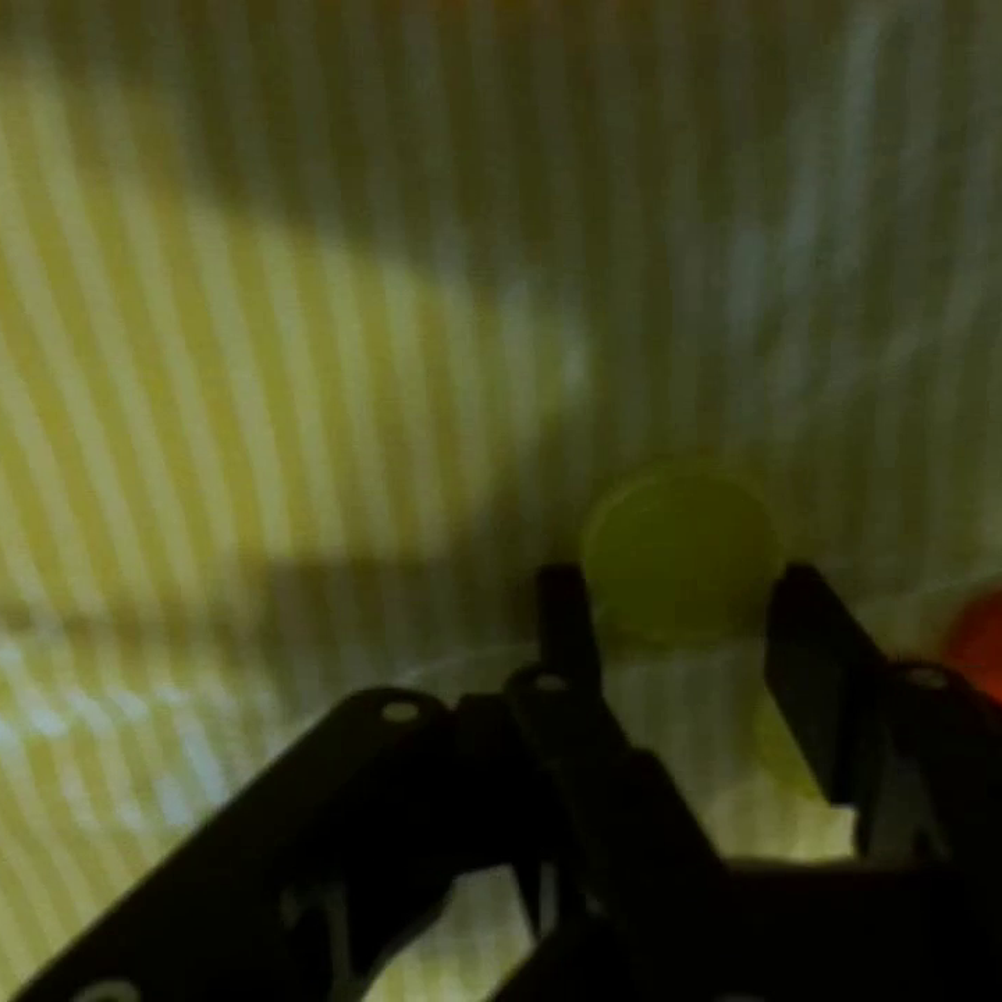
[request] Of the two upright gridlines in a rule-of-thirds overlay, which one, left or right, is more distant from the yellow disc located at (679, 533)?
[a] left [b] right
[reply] a
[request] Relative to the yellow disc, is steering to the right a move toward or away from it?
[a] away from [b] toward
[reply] b
